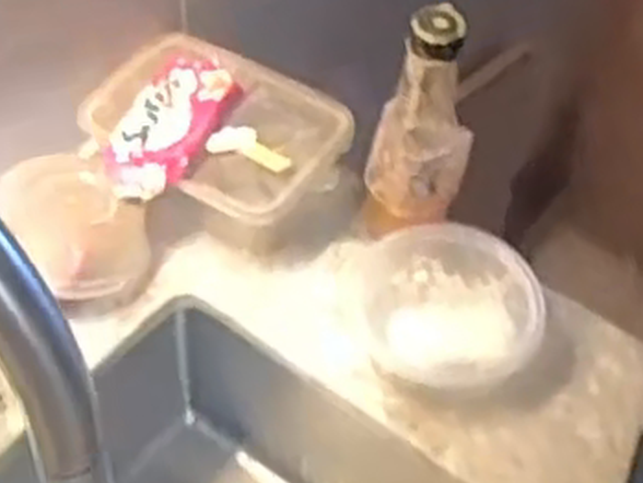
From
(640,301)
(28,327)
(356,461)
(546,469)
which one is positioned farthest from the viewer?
(640,301)

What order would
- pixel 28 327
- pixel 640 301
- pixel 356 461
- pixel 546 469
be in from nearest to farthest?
pixel 28 327 → pixel 546 469 → pixel 356 461 → pixel 640 301

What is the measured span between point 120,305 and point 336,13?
2.036 ft

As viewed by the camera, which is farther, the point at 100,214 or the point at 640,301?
the point at 640,301

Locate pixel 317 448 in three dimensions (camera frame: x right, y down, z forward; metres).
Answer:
(-0.004, 0.161, 0.908)

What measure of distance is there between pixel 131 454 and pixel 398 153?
0.391 metres

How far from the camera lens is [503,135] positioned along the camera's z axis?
1.886 m

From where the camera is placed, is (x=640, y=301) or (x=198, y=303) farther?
(x=640, y=301)

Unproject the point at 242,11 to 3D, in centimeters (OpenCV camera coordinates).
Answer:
(-8.7, -25.0, 124.5)

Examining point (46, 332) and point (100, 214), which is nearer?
point (46, 332)

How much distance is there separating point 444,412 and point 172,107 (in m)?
0.274

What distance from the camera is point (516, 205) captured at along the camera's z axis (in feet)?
6.448

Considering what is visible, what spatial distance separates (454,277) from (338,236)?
0.108m

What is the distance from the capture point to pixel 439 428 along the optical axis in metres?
0.730

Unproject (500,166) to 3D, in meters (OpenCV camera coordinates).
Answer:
(0.285, -0.122, 1.917)

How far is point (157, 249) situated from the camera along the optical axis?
799 millimetres

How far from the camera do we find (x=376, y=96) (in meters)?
1.412

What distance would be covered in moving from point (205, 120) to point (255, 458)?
30.9cm

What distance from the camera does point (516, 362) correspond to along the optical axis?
73.1 centimetres

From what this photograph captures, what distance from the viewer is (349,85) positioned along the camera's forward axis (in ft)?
4.540

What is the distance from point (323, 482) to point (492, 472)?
237 millimetres

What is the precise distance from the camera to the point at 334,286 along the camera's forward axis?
0.772 m

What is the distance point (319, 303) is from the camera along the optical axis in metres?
0.763
